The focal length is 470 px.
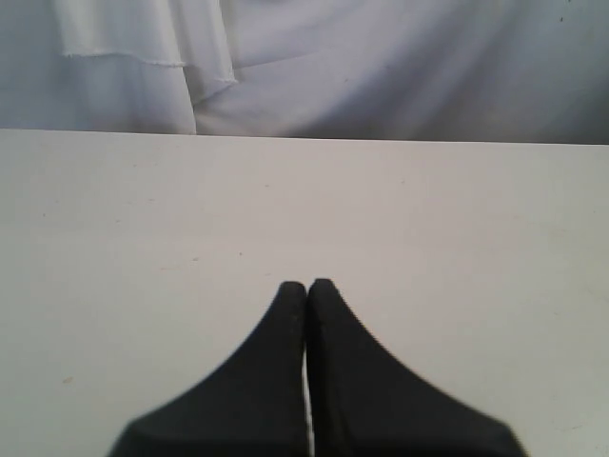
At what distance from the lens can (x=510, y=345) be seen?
1.143 ft

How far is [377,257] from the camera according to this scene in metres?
0.43

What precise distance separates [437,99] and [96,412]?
0.70m

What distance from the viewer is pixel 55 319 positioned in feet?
1.22

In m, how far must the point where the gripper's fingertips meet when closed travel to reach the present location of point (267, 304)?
0.27

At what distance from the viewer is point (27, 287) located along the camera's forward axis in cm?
40.5

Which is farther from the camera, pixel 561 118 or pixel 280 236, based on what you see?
pixel 561 118

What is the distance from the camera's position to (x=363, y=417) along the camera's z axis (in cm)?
5.9

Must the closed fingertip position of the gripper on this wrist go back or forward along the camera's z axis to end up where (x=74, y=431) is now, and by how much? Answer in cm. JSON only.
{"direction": "forward", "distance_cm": 17.3}

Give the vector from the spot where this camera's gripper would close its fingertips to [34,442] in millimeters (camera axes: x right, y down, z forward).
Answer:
(-164, 111, 167)

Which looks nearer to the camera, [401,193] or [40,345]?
[40,345]

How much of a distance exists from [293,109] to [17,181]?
0.45m

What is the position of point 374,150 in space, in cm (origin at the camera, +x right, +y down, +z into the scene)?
(9.7, -7.6, 63.0)

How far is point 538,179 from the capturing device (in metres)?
0.56

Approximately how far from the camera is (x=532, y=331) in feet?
1.18

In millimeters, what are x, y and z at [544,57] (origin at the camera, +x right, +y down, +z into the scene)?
(390, -241, 762)

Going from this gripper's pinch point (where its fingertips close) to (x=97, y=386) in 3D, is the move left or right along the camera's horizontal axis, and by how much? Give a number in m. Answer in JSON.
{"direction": "left", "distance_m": 0.141}

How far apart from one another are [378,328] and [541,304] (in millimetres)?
139

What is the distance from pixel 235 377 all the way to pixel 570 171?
0.61 metres

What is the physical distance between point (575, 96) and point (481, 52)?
0.591 ft

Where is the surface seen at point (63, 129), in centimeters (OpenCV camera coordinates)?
(-43.5, -14.2, 86.0)

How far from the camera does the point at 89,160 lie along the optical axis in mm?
609

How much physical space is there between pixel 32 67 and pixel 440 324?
30.60 inches

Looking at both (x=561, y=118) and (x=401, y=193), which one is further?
(x=561, y=118)

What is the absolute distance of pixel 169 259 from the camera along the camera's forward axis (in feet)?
1.43

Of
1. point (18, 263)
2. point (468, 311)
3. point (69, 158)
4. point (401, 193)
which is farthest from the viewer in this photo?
point (69, 158)

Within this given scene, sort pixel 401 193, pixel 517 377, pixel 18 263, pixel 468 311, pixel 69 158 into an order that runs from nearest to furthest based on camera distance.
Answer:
pixel 517 377 → pixel 468 311 → pixel 18 263 → pixel 401 193 → pixel 69 158
